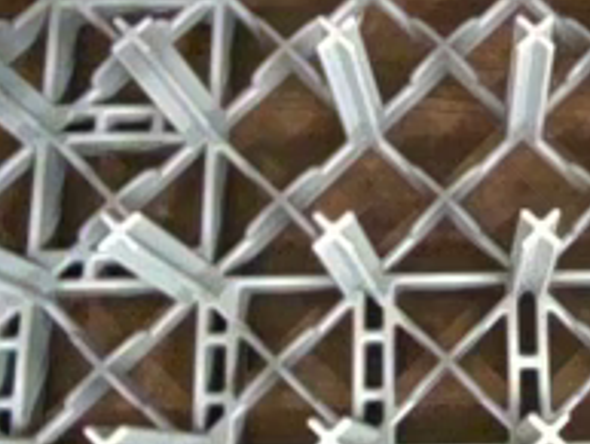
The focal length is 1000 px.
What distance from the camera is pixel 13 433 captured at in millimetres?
337

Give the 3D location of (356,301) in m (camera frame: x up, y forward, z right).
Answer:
(-0.026, 0.328, 0.020)

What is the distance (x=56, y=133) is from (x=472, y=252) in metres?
0.143

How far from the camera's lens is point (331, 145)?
0.352 meters

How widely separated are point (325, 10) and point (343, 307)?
110 millimetres

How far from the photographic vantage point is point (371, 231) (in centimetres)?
34.0

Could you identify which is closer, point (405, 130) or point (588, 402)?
point (588, 402)

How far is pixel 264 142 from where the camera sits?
356 millimetres

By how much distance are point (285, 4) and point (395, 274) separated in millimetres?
108

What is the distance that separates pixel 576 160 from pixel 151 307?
150mm

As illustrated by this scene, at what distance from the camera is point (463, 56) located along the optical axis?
1.145ft

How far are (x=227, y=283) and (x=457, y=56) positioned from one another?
110 mm

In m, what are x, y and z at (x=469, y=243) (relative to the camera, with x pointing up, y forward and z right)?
(-0.007, 0.332, 0.058)

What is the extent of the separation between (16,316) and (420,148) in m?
0.141

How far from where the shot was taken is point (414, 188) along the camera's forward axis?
342 millimetres

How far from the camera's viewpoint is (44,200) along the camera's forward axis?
35.6cm

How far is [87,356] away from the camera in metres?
0.340

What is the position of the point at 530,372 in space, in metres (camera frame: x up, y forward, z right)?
(-0.049, 0.317, 0.076)

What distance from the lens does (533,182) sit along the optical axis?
0.334 meters
